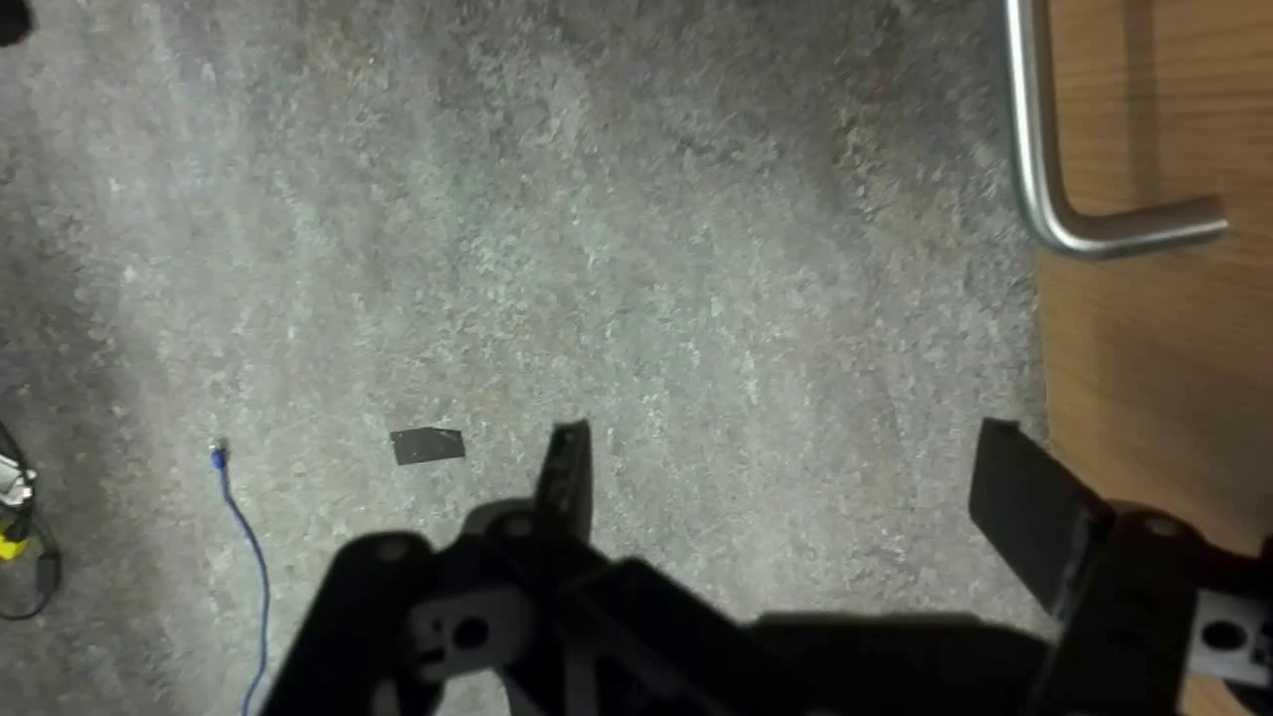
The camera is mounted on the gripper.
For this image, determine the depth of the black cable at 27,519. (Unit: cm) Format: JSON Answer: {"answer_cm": 109.3}
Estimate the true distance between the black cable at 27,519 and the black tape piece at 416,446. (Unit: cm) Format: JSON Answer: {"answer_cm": 62.5}
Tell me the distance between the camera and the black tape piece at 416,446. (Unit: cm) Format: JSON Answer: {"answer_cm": 100.8}
